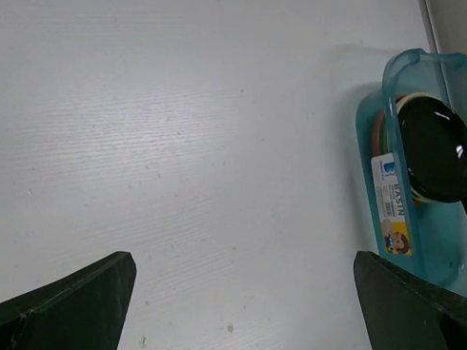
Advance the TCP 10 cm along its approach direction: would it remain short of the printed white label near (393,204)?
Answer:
Yes
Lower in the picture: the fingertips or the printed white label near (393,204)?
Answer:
The fingertips
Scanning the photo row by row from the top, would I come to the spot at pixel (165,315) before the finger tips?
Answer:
No
